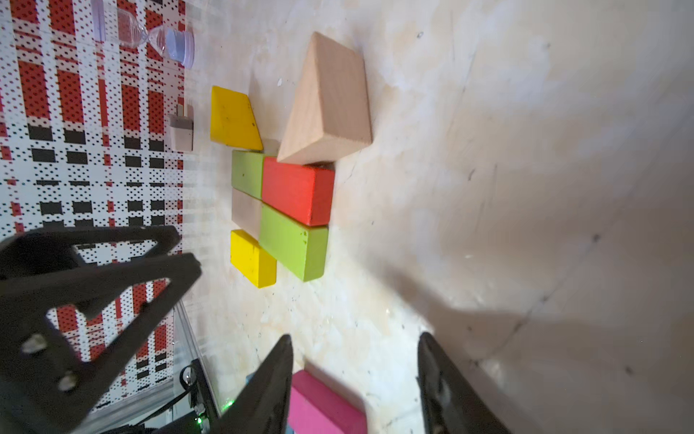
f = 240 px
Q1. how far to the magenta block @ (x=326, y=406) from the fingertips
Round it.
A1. 6 cm

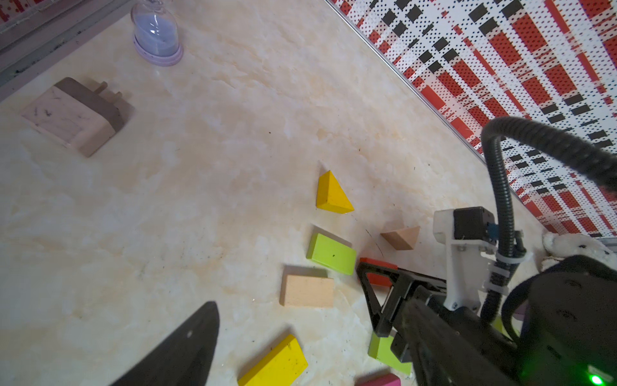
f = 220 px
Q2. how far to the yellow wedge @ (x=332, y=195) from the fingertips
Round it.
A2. 18 cm

